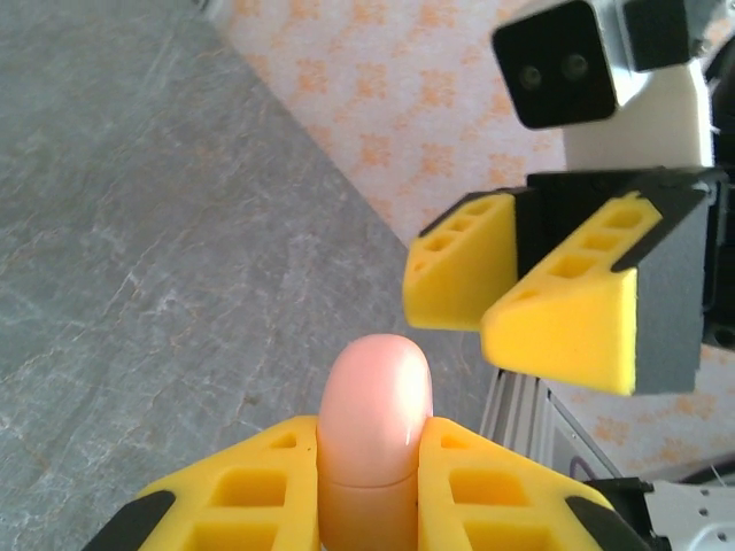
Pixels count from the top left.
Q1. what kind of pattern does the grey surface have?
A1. it has a marble-like look with thin, pale veins running through it.

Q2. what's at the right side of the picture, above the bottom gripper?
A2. another robot gripper with yellow fingers

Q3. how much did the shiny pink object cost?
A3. can't tell from the photo

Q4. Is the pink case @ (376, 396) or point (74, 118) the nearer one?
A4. The pink case @ (376, 396)

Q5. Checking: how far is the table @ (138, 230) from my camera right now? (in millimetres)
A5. 363 mm

